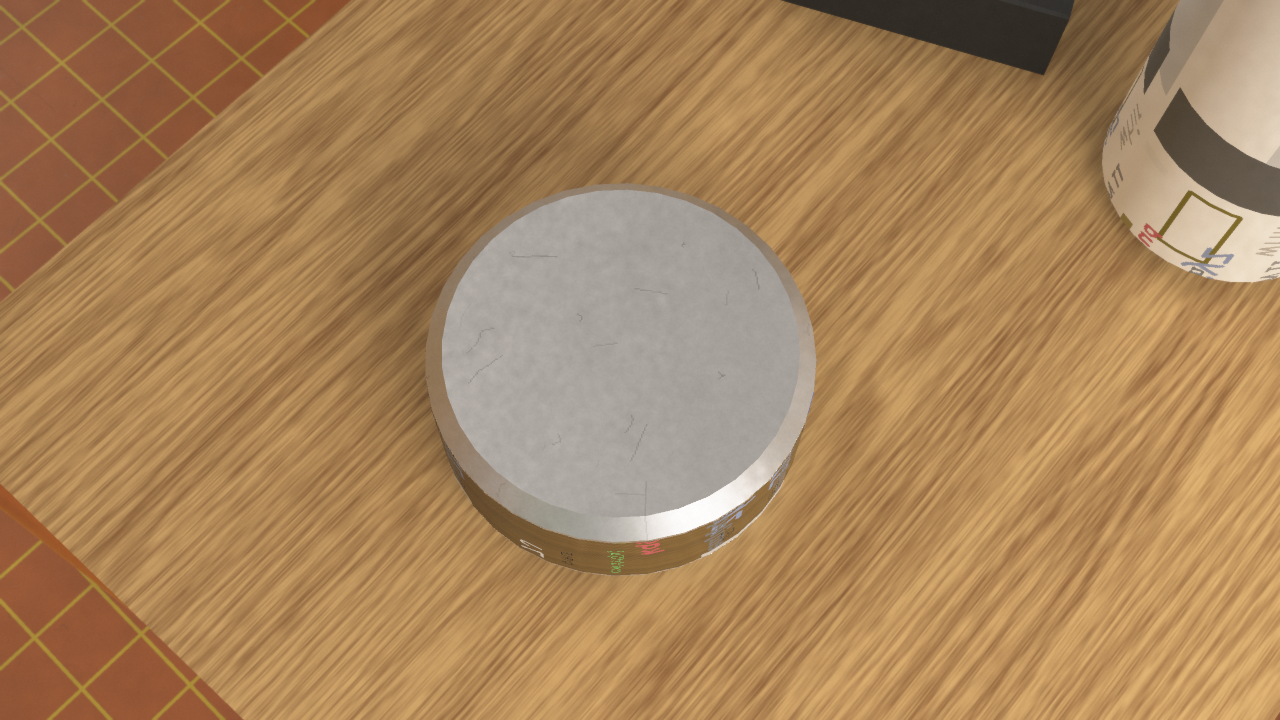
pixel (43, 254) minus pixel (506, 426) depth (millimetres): 549
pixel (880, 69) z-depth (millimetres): 387
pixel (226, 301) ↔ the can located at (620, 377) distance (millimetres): 108
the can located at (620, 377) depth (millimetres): 313
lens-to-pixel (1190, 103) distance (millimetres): 318
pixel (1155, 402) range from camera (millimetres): 350
